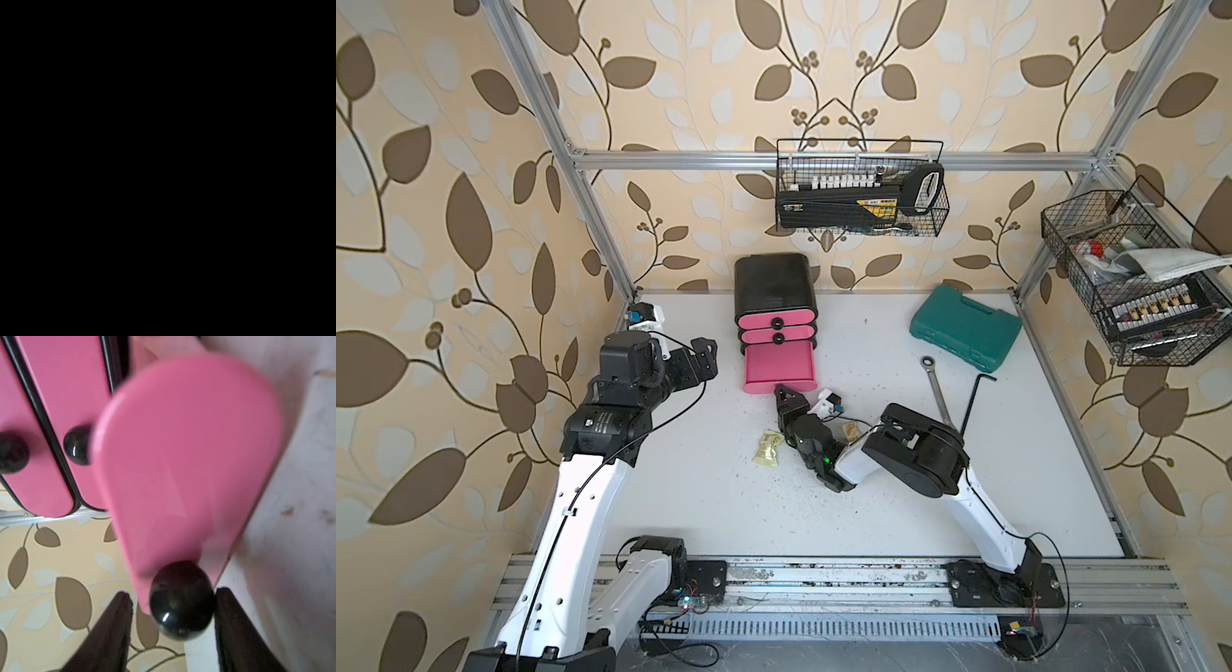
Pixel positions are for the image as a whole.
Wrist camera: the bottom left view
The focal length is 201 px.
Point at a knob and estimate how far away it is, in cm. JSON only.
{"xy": [181, 600], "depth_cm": 7.8}
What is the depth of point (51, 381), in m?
0.124
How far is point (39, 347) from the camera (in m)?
0.111
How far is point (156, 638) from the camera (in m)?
0.487
